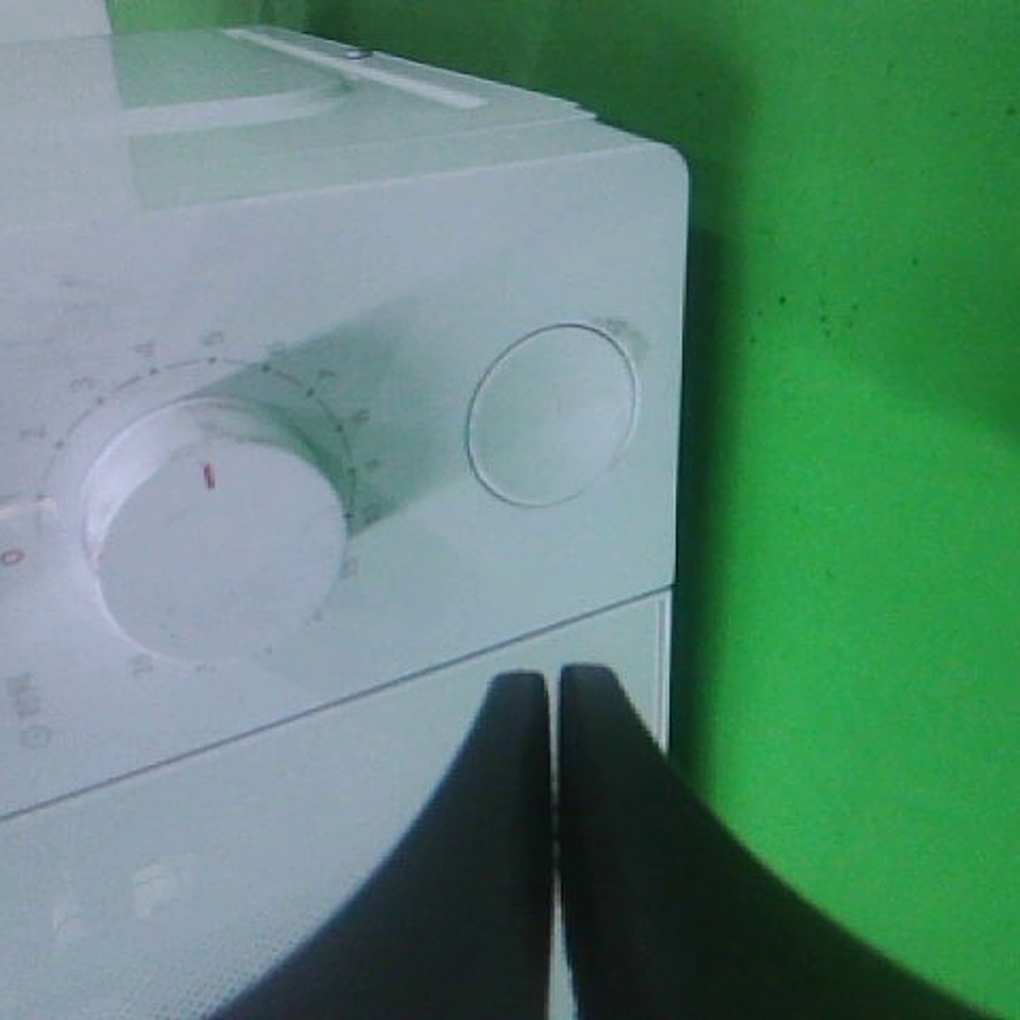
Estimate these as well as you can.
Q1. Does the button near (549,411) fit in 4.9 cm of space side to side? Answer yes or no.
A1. Yes.

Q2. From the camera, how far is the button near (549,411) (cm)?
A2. 19 cm.

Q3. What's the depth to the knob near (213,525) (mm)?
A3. 154 mm.

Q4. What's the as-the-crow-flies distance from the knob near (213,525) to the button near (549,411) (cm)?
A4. 6 cm.

